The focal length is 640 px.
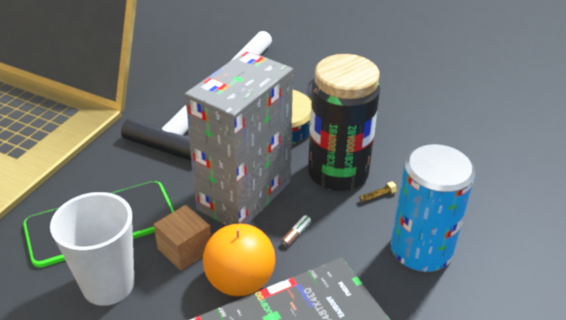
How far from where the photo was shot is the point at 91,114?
0.84 metres

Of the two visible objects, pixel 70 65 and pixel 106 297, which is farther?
pixel 70 65

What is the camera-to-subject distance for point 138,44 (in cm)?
99.8

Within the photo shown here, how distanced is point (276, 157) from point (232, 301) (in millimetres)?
165

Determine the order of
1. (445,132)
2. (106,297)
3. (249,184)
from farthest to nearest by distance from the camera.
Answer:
1. (445,132)
2. (249,184)
3. (106,297)

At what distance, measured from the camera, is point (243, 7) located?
1094 mm

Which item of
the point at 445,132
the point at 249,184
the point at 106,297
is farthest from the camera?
the point at 445,132

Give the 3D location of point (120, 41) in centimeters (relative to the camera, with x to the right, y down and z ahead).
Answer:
(-20.7, -15.1, 82.1)

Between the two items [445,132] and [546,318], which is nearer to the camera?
[546,318]

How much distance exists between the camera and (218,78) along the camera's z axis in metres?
0.64

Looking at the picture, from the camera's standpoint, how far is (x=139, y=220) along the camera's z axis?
703 mm

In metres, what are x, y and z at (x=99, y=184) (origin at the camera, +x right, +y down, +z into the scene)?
(-0.215, 0.028, 0.758)

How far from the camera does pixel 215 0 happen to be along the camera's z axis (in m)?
1.11

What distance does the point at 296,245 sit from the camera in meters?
0.69

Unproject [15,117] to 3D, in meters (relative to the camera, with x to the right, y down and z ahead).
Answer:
(-0.344, -0.054, 0.832)

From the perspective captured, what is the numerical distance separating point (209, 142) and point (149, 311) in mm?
174

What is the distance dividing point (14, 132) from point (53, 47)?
13.5cm

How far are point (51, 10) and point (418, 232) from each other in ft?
1.85

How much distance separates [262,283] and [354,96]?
0.21m

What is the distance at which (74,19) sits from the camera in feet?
2.77

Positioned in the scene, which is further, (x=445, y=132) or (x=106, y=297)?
(x=445, y=132)

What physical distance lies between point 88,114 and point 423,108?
0.45 metres

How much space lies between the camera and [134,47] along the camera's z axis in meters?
0.99
